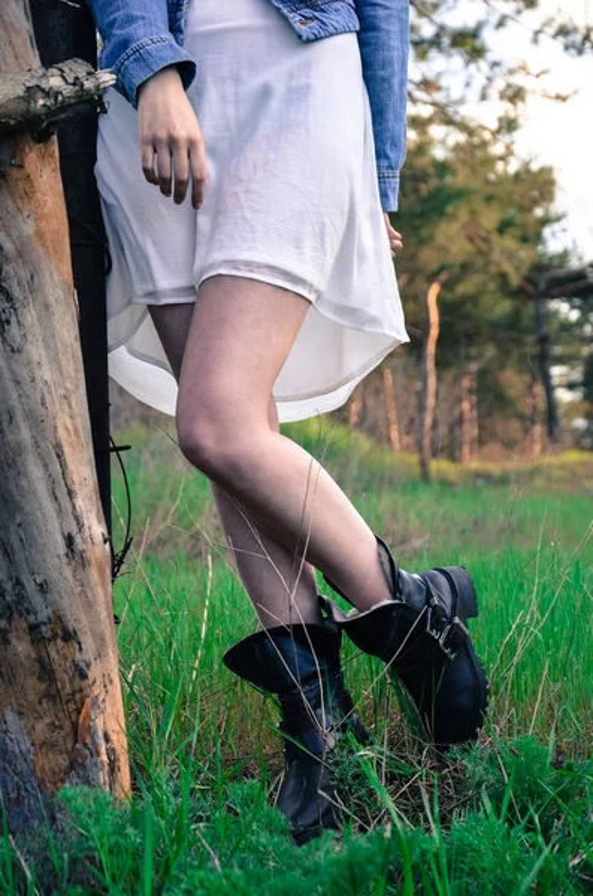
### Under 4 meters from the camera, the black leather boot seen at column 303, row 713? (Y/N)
Y

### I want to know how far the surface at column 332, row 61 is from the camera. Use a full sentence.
From the viewpoint of this photo, the surface at column 332, row 61 is 1.81 meters away.

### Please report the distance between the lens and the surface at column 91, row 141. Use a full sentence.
The surface at column 91, row 141 appears at a camera distance of 1.86 meters.

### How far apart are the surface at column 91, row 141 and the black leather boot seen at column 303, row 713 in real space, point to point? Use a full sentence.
The real-world distance between the surface at column 91, row 141 and the black leather boot seen at column 303, row 713 is approximately 0.76 meters.

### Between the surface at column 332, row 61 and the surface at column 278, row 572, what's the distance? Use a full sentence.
In the real scene, the surface at column 332, row 61 and the surface at column 278, row 572 are separated by 0.63 meters, point to point.

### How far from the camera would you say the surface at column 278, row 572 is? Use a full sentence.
The z-distance from the camera to the surface at column 278, row 572 is 1.80 meters.

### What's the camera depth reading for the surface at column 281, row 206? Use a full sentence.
The camera sees the surface at column 281, row 206 at a depth of 1.75 meters.

